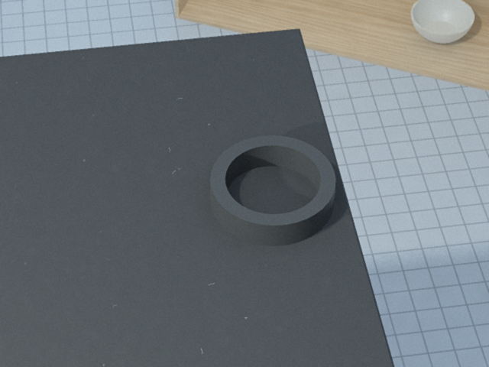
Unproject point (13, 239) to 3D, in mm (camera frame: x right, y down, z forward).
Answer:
(-181, 44, 1053)

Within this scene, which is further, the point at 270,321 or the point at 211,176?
the point at 211,176

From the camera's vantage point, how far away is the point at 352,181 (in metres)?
2.066

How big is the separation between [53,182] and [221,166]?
13.9 centimetres

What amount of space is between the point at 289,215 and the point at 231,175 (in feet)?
0.246

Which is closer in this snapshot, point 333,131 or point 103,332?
point 103,332

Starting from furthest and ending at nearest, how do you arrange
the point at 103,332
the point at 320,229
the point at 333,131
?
1. the point at 333,131
2. the point at 320,229
3. the point at 103,332

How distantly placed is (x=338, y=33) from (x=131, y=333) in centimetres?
138.5

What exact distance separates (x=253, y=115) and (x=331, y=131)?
1000mm

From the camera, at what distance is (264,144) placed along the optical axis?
1.093 m

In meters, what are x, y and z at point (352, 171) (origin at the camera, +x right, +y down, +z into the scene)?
(0.167, -0.018, 2.081)

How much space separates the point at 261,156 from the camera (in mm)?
1100

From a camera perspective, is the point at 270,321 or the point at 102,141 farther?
the point at 102,141

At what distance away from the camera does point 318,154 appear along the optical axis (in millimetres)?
1085

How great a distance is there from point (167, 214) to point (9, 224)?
12.5cm

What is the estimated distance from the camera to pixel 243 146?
109.2 cm

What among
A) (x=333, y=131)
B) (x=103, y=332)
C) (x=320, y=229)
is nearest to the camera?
(x=103, y=332)

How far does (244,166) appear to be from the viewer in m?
1.100

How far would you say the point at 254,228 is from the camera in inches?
40.88

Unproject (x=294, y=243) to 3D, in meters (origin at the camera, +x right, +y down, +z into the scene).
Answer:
(0.039, 0.047, 1.051)

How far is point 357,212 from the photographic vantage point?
6.630 ft

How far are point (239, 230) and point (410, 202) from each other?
1.022 metres

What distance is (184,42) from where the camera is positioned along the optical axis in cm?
121.9
